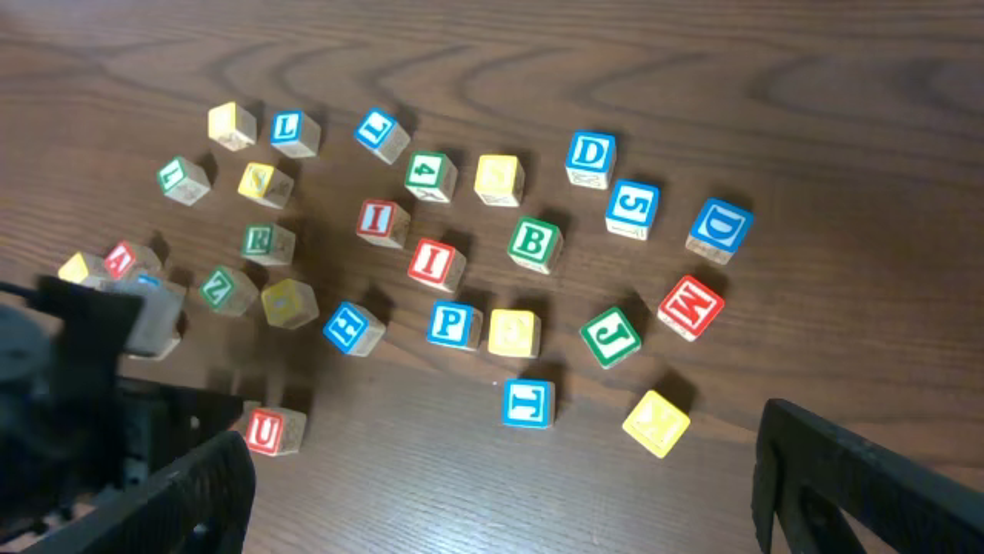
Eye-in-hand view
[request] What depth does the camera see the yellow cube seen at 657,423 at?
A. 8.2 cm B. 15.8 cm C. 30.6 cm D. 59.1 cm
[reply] C
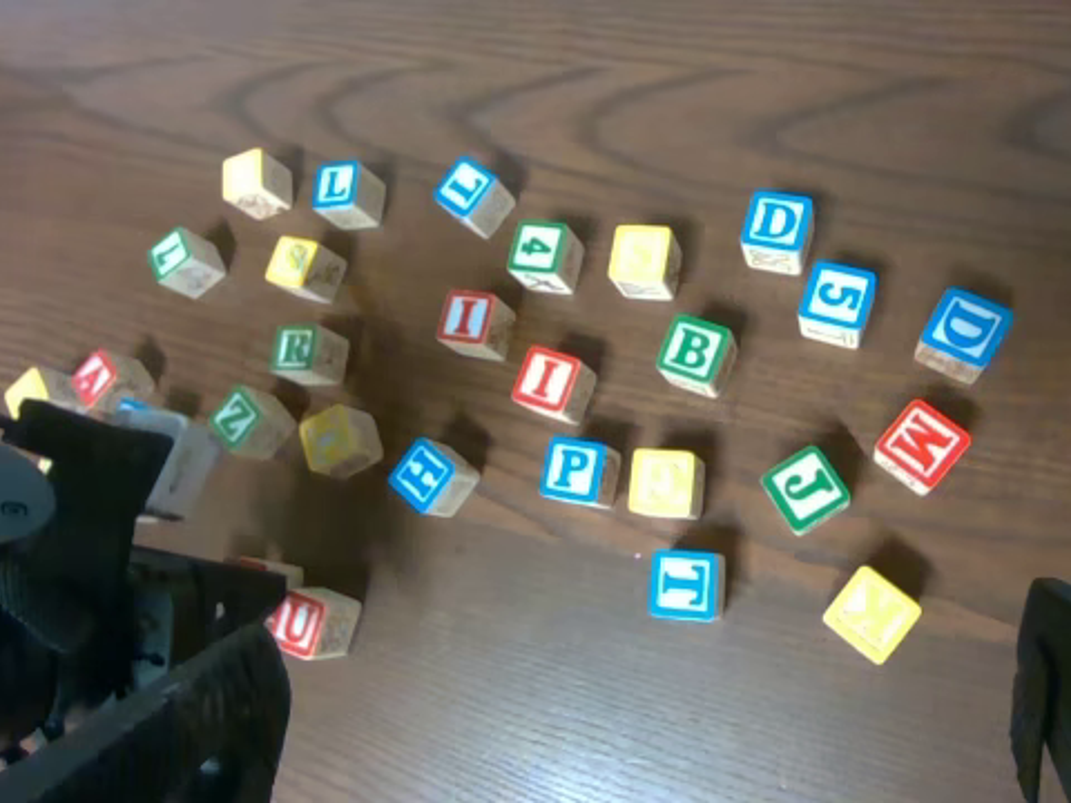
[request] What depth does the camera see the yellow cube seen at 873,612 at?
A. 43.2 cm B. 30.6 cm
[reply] B
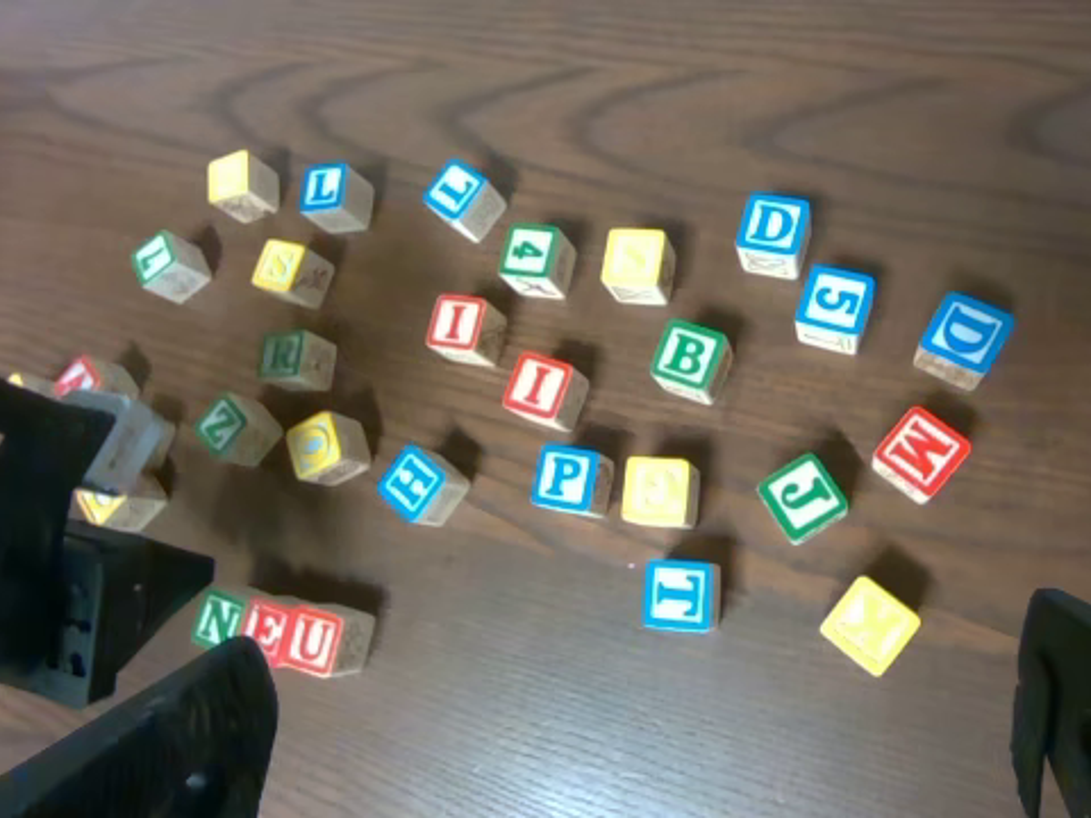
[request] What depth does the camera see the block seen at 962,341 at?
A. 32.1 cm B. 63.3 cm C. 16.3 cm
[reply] A
